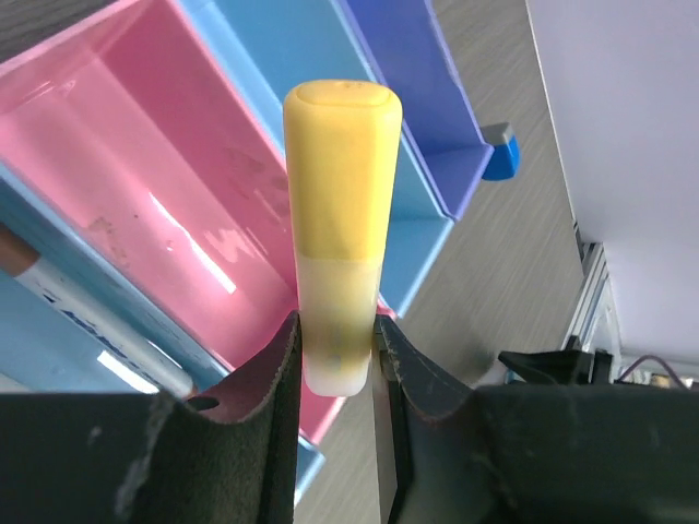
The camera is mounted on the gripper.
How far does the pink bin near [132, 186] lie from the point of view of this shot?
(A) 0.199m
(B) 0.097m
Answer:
A
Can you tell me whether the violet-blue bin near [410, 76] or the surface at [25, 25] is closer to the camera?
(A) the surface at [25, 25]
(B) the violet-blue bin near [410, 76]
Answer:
A
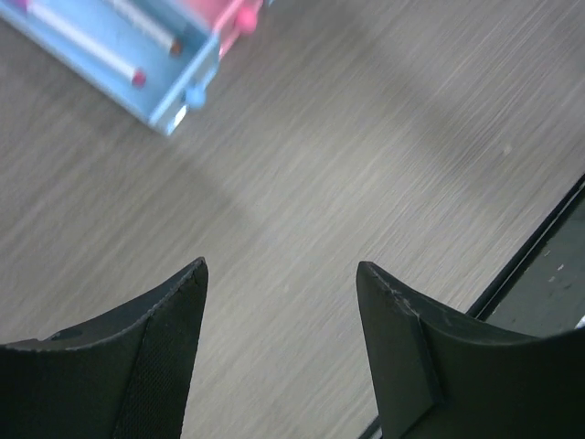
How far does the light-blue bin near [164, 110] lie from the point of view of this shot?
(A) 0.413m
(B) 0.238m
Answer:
B
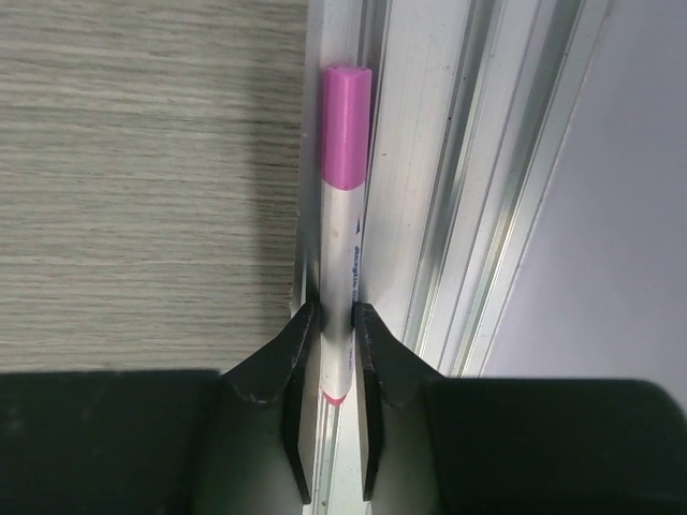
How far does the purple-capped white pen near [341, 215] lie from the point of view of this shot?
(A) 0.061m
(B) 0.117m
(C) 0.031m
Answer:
B
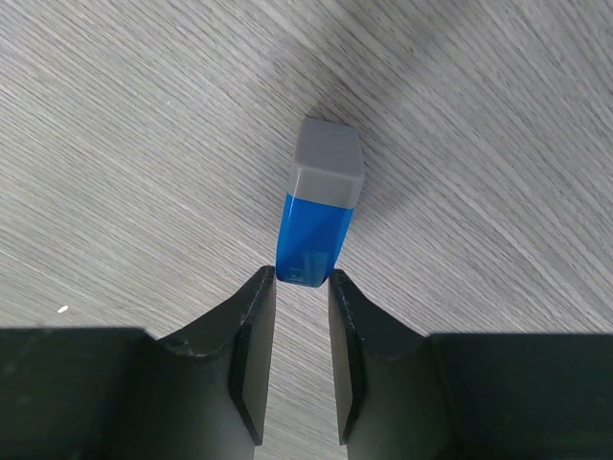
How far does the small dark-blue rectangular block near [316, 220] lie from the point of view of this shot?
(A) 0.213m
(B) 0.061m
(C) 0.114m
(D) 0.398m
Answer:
C
